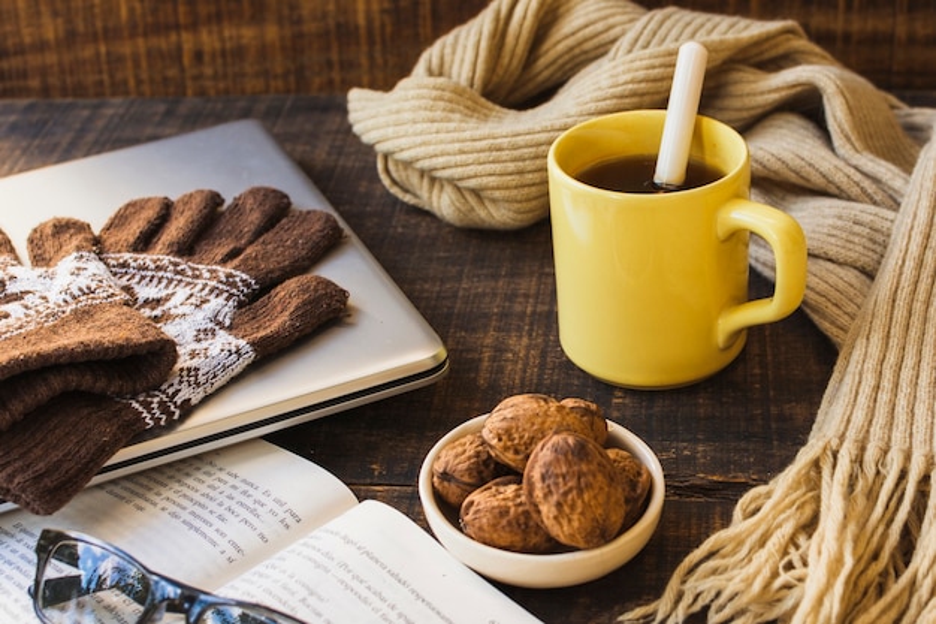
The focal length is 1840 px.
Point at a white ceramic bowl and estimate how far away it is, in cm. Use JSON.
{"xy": [550, 561], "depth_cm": 68.5}
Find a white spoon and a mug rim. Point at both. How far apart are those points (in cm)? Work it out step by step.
White spoon: at (681, 115), depth ≈ 78.6 cm
Mug rim: at (657, 120), depth ≈ 81.9 cm
Difference across the image ≈ 0.7 cm
Depth difference = 81.9 - 78.6 = 3.3 cm
Total distance = sqrt(difference across the image^2 + depth difference^2) = sqrt(0.7^2 + 3.3^2) = 3.4 cm
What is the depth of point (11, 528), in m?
0.749
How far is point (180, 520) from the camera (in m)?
0.748
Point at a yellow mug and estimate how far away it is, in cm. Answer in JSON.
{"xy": [661, 258], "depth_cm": 76.5}
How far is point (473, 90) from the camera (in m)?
0.959
